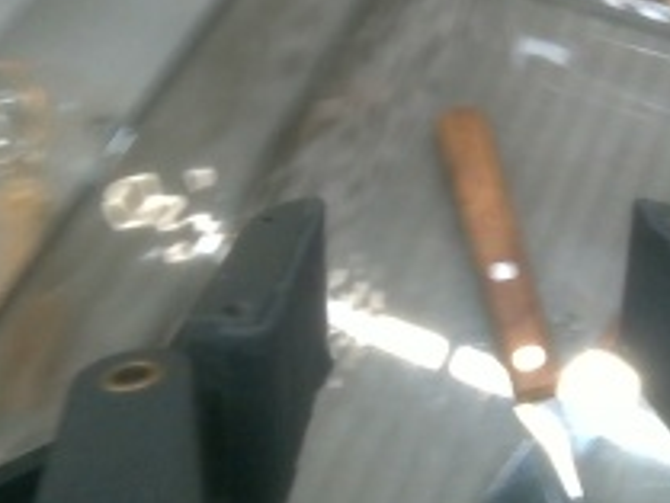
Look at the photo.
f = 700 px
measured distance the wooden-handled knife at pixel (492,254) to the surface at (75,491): 0.169 m.
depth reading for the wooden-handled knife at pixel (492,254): 0.210 m.
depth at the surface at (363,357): 0.215 m.
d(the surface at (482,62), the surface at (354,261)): 0.087 m.
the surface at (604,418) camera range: 0.192 m.
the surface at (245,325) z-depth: 0.072 m.
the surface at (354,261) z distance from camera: 0.227 m.
